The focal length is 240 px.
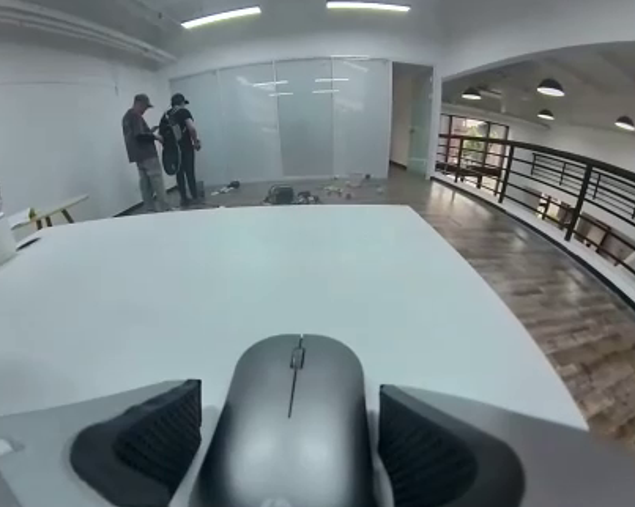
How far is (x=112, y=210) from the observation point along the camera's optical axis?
9.199ft

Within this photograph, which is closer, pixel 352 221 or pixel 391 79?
pixel 352 221

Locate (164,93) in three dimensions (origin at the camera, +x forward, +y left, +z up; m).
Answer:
(3.719, 2.880, 3.238)

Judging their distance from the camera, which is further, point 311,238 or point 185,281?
point 311,238

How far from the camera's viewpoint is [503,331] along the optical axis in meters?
0.14

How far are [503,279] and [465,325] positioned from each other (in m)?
1.81

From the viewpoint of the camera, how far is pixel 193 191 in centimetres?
332.7

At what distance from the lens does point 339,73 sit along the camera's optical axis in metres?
3.86

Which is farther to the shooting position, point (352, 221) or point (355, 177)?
point (355, 177)

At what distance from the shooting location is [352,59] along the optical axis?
3.75 metres

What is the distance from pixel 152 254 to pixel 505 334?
33.7 cm

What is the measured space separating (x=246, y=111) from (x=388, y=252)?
192.41 inches

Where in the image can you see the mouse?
[289,488]

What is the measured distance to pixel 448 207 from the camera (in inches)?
117.67

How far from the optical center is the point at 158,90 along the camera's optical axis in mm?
3502

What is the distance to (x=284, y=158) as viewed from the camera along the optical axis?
178.33 inches

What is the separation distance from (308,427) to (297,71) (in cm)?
504.9

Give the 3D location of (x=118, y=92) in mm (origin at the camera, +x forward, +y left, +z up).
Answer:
(2618, 2947, 2607)
